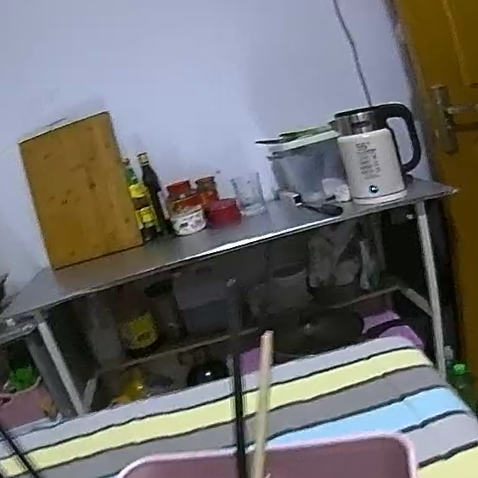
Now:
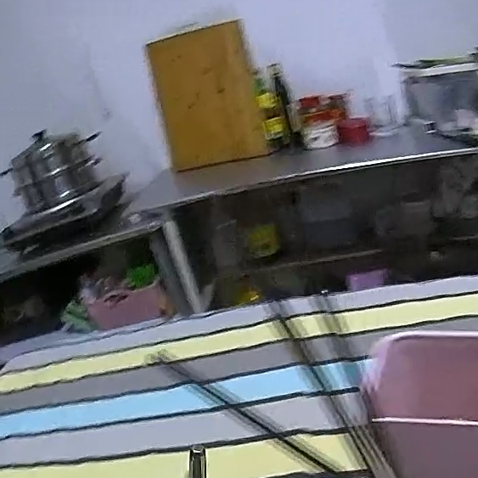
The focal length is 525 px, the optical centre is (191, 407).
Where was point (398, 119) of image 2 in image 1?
[265, 195]
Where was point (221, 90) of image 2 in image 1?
[92, 185]
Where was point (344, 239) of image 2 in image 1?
[221, 321]
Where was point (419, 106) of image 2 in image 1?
[287, 179]
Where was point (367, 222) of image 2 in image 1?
[244, 301]
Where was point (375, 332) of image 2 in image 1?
[203, 430]
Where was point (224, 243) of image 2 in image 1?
[104, 336]
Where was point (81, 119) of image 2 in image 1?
out of view
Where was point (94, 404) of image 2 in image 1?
out of view
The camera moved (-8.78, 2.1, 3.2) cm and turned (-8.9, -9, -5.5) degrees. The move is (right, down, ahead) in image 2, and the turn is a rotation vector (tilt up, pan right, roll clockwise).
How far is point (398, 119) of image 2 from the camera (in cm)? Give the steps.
In image 1: (265, 195)
Lens distortion: too large to triangulate
Depth by eye ≈ 130.9 cm
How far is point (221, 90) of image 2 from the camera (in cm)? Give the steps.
In image 1: (92, 185)
Lens distortion: too large to triangulate
Depth by eye ≈ 133.5 cm
